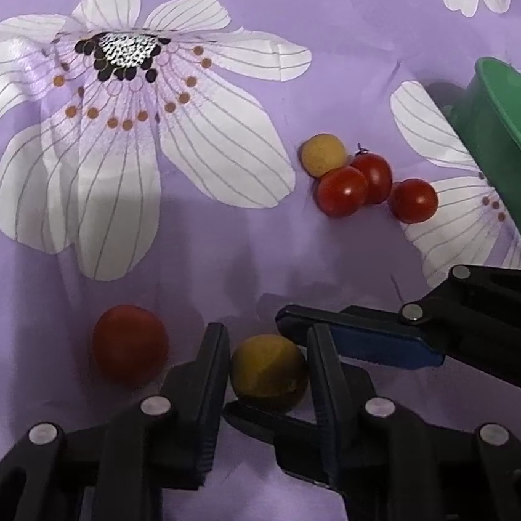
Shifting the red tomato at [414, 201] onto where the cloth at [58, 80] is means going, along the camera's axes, 189 mm left, 54 mm up and 66 mm back.
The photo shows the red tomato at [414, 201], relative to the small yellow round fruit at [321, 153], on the right.
